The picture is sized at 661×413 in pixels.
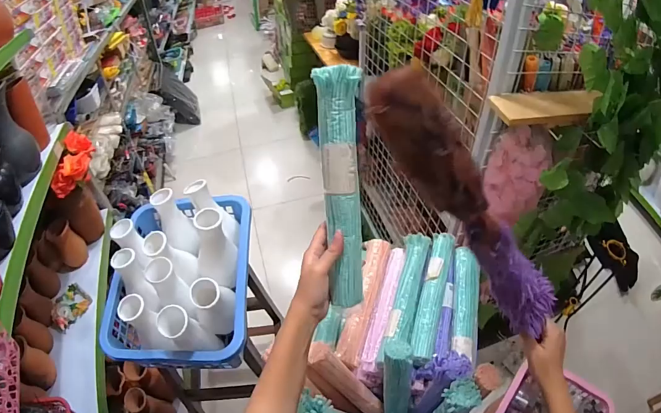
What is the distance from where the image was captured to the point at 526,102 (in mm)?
663

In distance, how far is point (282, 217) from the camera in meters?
2.22

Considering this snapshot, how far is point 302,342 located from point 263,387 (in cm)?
7.3

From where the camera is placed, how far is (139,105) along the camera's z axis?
6.662 feet

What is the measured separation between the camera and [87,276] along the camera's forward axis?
1.03 m

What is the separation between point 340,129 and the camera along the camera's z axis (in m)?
0.44

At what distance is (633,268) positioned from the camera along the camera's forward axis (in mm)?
1512

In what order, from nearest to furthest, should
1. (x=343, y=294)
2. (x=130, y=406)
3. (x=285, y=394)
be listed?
(x=285, y=394)
(x=343, y=294)
(x=130, y=406)

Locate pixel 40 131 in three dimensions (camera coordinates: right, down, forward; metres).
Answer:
(-0.857, -0.227, 0.862)

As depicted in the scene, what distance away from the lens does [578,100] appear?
65.6 cm

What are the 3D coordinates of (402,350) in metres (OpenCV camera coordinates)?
(0.114, 0.230, 0.572)

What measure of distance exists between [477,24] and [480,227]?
582mm

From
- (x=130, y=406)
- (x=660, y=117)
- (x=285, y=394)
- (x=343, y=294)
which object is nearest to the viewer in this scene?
(x=285, y=394)

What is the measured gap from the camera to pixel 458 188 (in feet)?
1.05

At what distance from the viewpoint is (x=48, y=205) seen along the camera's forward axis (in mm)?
932

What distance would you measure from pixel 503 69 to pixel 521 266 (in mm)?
440

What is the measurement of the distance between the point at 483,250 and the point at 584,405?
0.72 meters

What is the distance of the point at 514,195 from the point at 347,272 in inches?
20.69

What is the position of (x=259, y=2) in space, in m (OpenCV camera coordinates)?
(-0.776, -2.167, 3.585)

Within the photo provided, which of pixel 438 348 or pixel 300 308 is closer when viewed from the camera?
pixel 300 308

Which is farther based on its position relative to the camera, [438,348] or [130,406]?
[130,406]

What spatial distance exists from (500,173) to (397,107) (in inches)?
22.99
